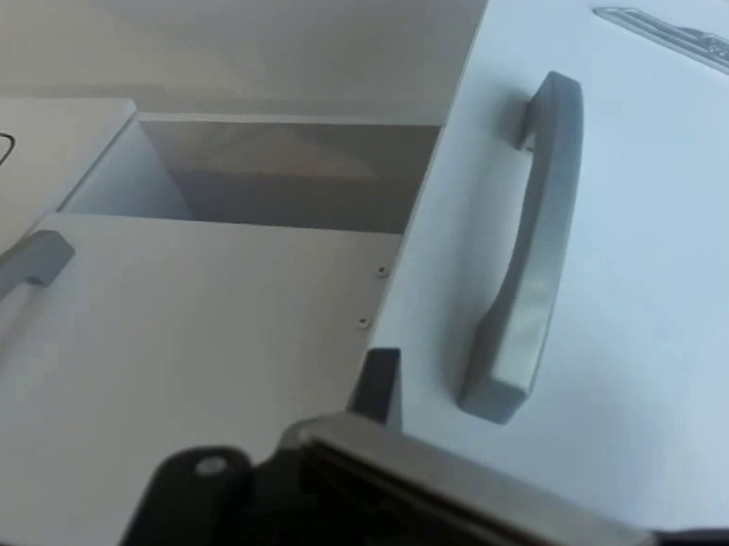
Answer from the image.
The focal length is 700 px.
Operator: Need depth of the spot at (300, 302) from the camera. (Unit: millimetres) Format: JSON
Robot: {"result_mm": 355}
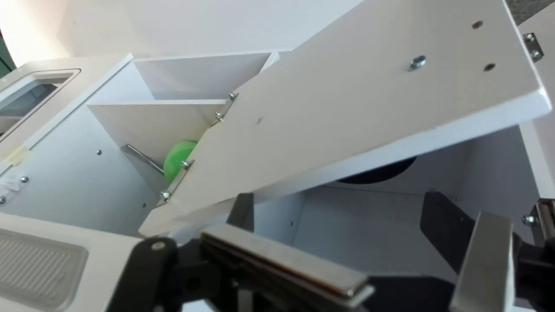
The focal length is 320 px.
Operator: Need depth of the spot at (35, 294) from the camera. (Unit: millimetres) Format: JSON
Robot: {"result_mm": 223}
